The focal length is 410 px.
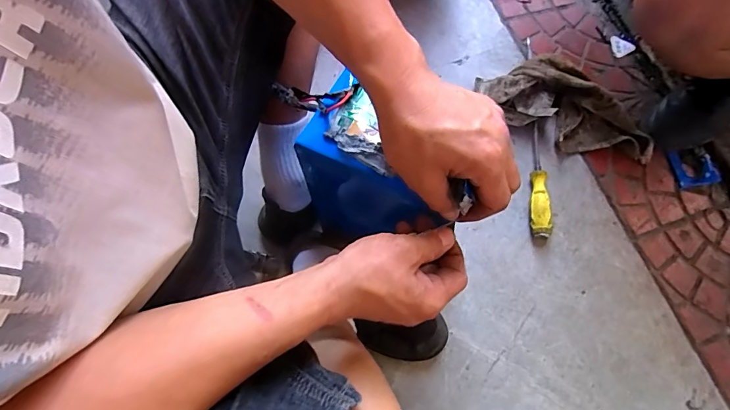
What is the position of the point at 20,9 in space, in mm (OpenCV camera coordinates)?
(-185, -105, 221)

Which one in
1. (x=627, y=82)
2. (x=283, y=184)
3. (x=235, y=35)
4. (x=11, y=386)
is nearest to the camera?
(x=11, y=386)

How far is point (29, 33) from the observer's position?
229 mm

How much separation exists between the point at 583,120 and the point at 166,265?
2.473ft

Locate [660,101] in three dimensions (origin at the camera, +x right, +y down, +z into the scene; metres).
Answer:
(0.586, -0.205, 0.812)

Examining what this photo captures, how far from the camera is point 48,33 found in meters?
0.24

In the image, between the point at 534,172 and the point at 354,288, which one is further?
the point at 534,172

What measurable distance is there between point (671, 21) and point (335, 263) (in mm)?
507

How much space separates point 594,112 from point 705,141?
0.703 feet

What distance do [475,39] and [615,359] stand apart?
2.091 feet

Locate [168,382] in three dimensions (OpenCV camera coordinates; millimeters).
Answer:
(-131, 118, 272)

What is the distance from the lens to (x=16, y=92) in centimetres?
23.2

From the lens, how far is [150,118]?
1.028 ft

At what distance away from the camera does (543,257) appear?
698 mm

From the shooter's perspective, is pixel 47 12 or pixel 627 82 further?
pixel 627 82

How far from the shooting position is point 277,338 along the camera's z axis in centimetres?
30.0

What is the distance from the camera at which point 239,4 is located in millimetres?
435

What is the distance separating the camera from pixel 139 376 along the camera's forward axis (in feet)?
0.88

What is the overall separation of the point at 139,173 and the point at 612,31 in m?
0.95

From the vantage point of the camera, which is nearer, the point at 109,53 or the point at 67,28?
the point at 67,28

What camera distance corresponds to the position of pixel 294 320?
0.992 ft

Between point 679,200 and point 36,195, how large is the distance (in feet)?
3.00

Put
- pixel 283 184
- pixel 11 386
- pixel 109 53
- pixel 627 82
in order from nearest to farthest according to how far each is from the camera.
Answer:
pixel 11 386
pixel 109 53
pixel 283 184
pixel 627 82
